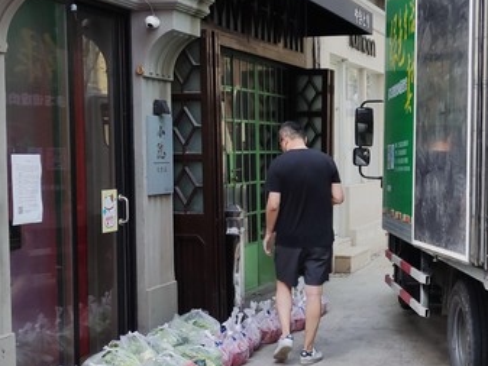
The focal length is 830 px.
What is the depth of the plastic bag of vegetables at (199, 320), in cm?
673.8
